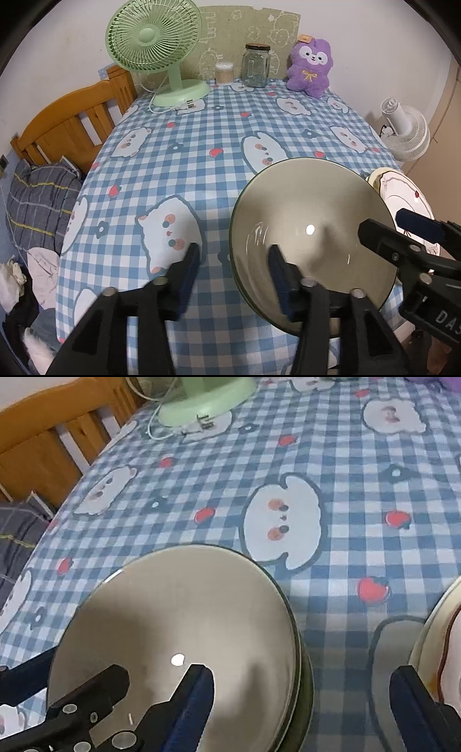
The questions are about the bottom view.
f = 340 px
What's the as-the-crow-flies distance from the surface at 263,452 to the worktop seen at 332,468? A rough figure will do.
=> I'd say 9 cm.
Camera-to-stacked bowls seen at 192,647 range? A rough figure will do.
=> Estimated at 17 cm.
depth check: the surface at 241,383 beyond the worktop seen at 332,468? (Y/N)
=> Y.
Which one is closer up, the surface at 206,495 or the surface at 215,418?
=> The surface at 206,495.
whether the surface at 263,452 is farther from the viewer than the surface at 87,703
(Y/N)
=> Y.
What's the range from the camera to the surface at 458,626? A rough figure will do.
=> It's roughly 15 cm from the lens.
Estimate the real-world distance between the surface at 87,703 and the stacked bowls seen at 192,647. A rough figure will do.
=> They're about 6 cm apart.
